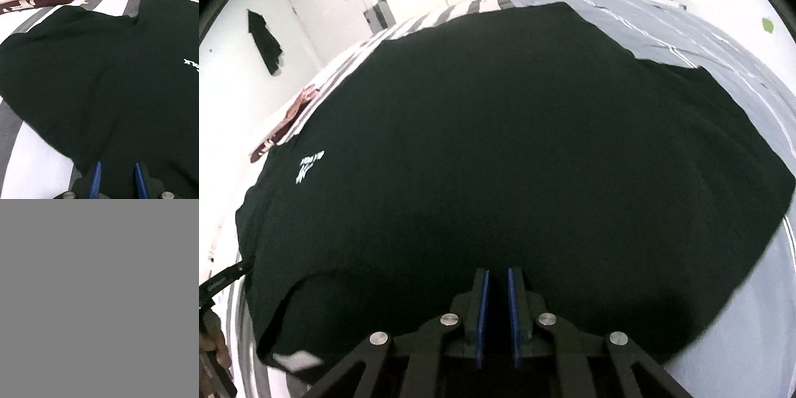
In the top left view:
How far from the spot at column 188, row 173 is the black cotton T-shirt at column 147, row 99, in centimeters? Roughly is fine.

8

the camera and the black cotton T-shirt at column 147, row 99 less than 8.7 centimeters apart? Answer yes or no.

no

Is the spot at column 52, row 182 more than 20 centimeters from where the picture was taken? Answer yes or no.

no

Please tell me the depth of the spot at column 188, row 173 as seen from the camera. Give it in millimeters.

103

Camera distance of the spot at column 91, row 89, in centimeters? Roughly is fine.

15

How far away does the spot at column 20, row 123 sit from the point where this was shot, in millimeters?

139

